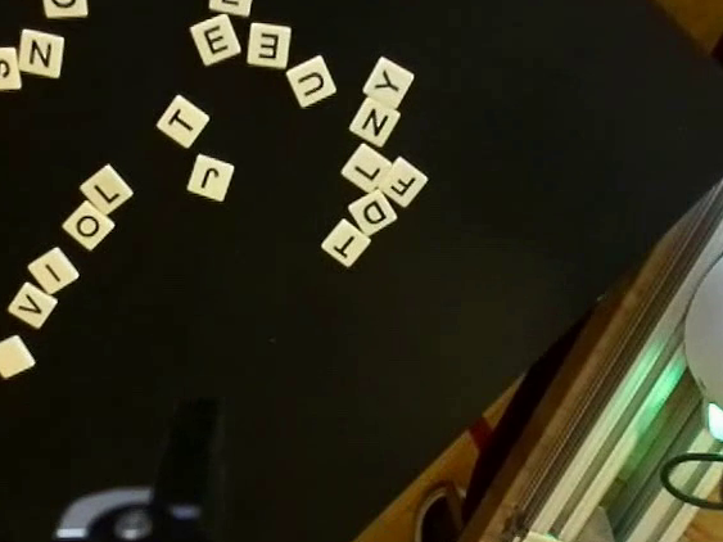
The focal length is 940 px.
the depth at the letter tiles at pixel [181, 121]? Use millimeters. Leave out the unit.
446
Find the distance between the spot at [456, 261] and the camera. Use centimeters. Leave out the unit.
48.5
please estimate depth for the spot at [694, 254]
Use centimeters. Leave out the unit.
60.2
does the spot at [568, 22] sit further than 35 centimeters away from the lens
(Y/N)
Y.
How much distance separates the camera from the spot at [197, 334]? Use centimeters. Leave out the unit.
48.3
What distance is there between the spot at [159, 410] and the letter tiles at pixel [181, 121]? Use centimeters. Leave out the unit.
15.6
